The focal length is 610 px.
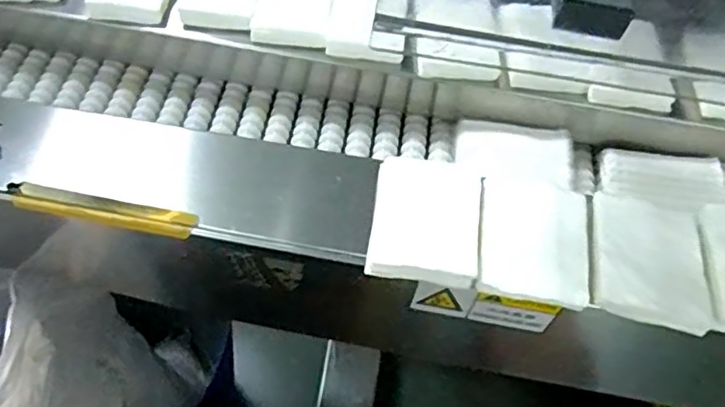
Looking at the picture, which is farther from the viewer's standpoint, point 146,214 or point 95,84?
point 95,84

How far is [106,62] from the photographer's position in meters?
0.61

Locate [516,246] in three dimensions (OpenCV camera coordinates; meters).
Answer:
(0.109, 0.030, 0.449)

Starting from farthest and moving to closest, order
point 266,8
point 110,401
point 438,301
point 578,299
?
point 110,401 > point 266,8 > point 438,301 > point 578,299

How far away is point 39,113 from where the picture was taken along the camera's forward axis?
0.48 meters

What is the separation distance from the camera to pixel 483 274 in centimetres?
43.3

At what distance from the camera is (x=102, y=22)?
562mm

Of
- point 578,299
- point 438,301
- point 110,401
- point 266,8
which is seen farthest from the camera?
point 110,401

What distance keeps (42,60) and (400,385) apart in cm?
84.1

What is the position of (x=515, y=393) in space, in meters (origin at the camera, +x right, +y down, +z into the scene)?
(0.272, 0.342, 1.142)

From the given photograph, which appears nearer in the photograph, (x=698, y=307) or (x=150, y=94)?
(x=698, y=307)

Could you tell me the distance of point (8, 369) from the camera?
51.8cm

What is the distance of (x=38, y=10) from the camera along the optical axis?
0.57 m

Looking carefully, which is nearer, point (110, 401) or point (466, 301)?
point (466, 301)

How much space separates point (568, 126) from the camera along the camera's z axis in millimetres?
602

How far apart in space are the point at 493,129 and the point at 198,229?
0.968ft

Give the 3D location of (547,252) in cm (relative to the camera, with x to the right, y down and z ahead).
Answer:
(13.1, 3.4, 45.1)

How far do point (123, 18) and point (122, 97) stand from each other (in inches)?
3.05

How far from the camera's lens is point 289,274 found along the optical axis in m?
0.48

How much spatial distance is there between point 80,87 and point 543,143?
45.7 centimetres

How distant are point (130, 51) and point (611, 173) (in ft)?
1.57

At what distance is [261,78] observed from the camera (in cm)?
62.1

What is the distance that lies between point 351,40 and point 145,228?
256 millimetres
